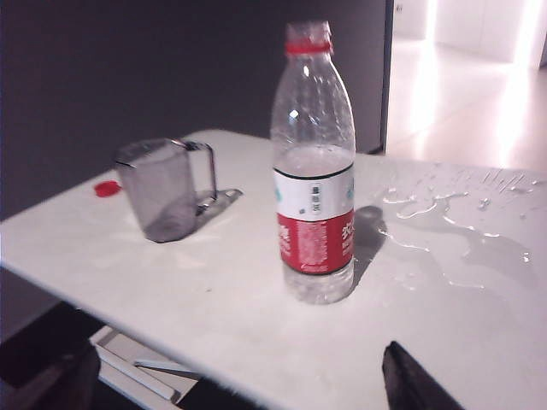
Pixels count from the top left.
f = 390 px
1. Which of the spot at x=235, y=349 or the spot at x=103, y=366 is the shorter distance from the camera?
The closer one is the spot at x=235, y=349.
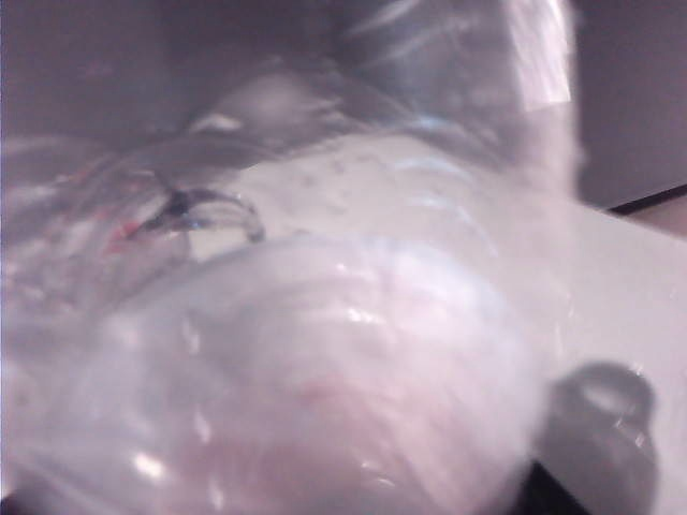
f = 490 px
2. Which of the spot at x=661, y=484 or the spot at x=625, y=330 is the shorter distance from the camera?
The closer one is the spot at x=661, y=484.
